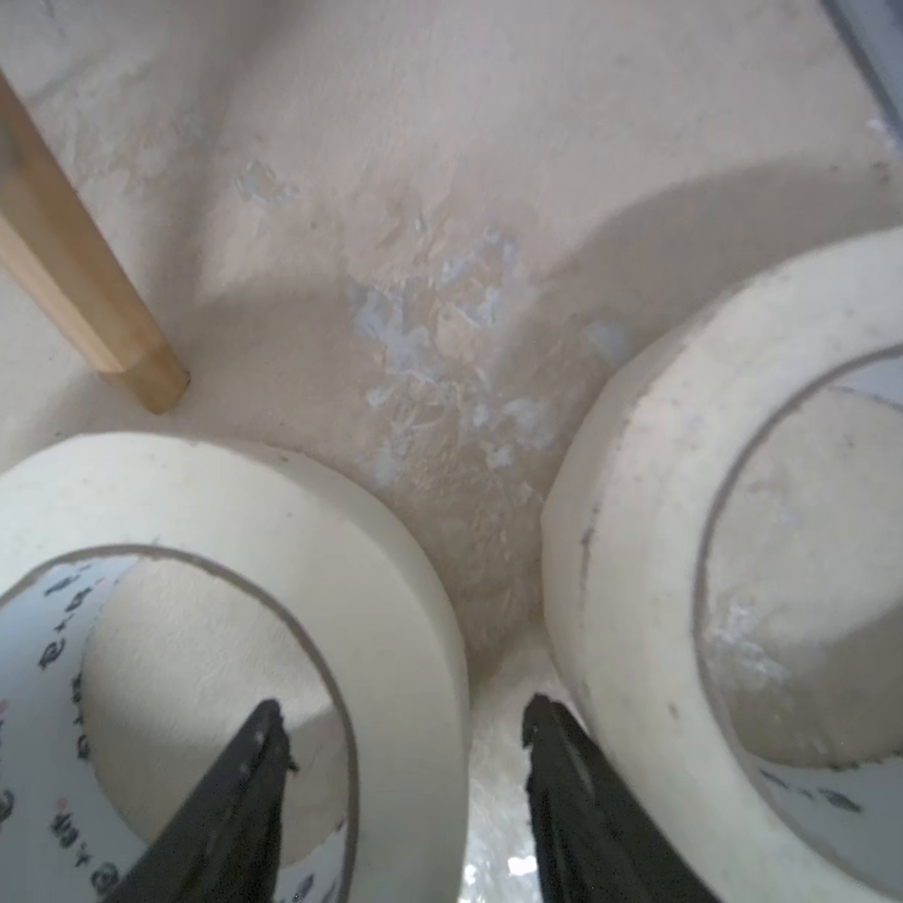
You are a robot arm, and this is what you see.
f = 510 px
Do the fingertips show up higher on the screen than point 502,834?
yes
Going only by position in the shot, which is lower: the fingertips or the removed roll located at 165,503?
the fingertips
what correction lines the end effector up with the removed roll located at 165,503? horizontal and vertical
left 43 mm, up 40 mm
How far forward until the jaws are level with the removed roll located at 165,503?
approx. 12 mm
